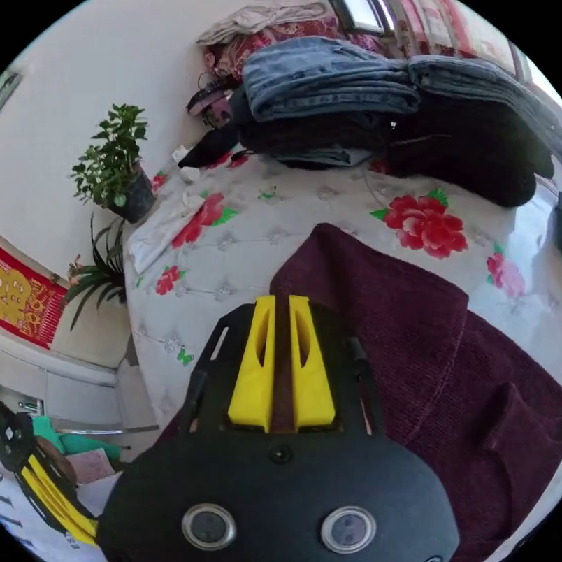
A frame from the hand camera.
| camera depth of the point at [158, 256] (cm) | 50.4 |
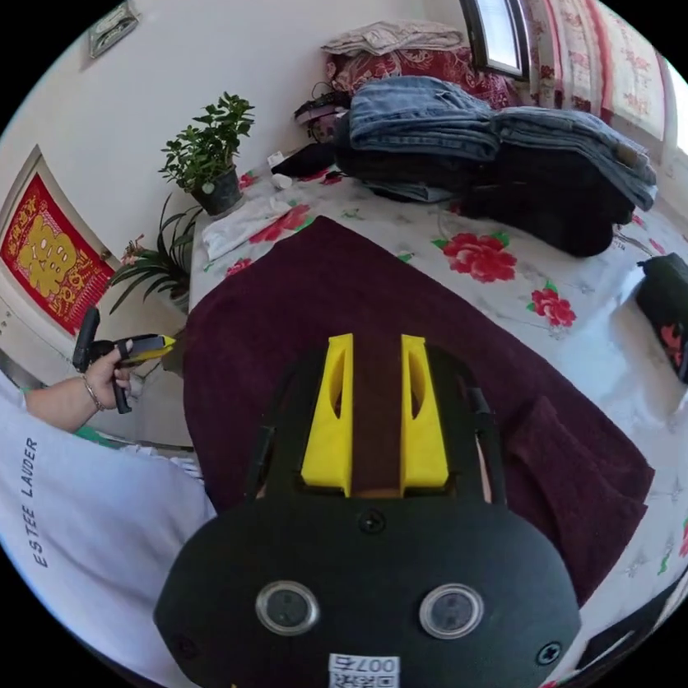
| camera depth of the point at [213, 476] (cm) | 27.6 |
